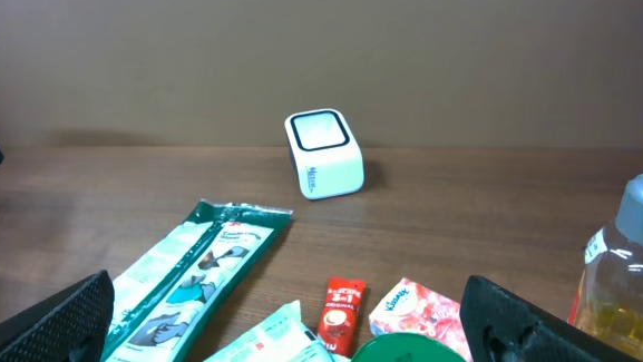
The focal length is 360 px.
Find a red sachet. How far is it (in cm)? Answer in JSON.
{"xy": [341, 309], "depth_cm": 30.7}
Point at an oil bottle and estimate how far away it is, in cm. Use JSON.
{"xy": [617, 279], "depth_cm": 17.3}
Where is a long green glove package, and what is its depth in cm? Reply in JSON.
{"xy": [196, 267], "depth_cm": 36.8}
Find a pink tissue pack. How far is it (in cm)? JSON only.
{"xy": [417, 312], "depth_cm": 28.4}
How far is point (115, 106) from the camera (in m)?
0.745
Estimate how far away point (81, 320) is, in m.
0.080
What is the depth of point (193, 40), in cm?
62.8
